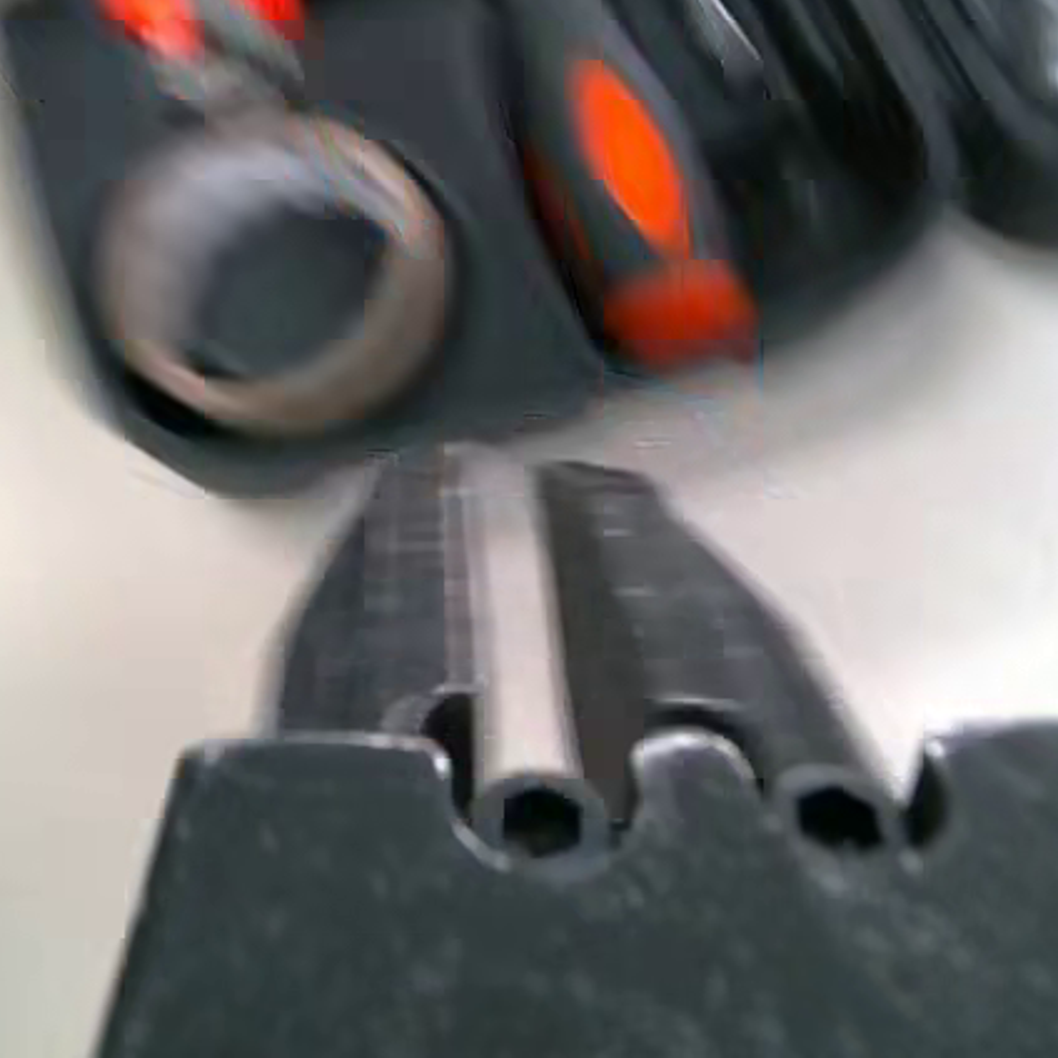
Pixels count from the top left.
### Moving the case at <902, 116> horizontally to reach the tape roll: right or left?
left

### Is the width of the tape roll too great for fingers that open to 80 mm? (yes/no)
no

